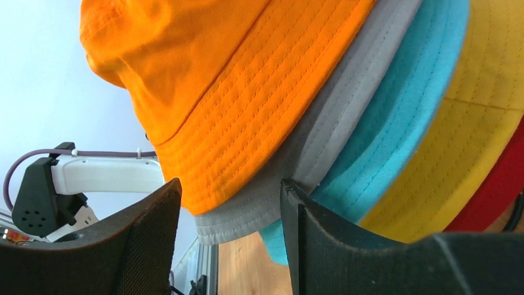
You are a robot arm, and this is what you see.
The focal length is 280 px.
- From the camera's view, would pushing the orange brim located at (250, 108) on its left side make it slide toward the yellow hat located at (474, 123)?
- Yes
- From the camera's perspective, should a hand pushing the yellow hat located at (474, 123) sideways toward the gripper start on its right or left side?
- Right
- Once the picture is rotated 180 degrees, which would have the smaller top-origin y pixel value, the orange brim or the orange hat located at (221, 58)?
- The orange brim
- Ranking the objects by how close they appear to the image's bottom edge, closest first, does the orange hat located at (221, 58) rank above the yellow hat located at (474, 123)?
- No
